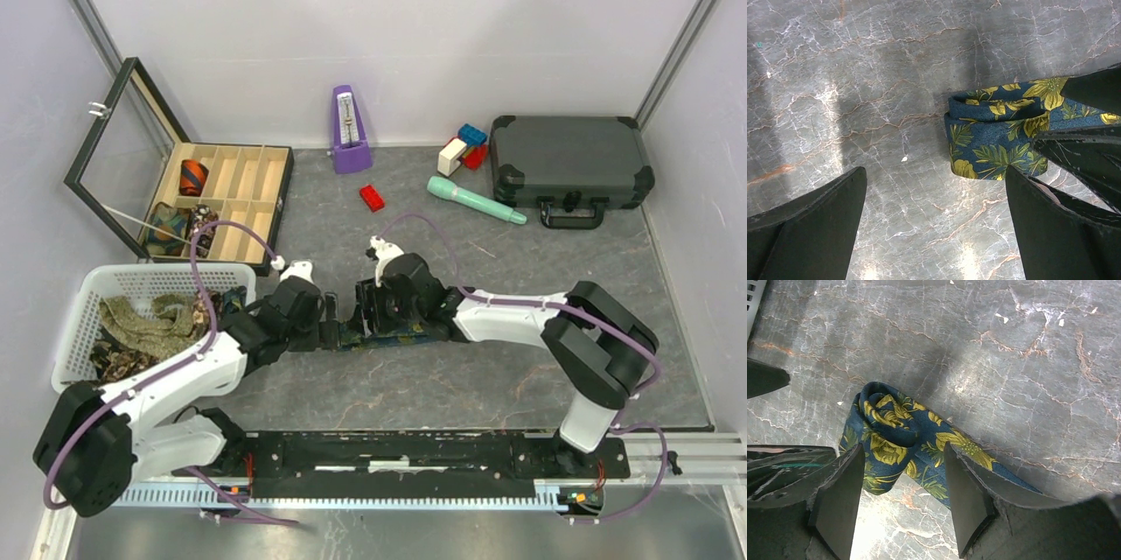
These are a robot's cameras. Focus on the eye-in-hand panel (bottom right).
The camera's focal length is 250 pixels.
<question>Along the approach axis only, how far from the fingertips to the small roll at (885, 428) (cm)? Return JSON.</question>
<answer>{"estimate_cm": 1.1}</answer>
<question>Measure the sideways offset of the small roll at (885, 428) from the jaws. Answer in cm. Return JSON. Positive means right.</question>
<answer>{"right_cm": -1.1}</answer>
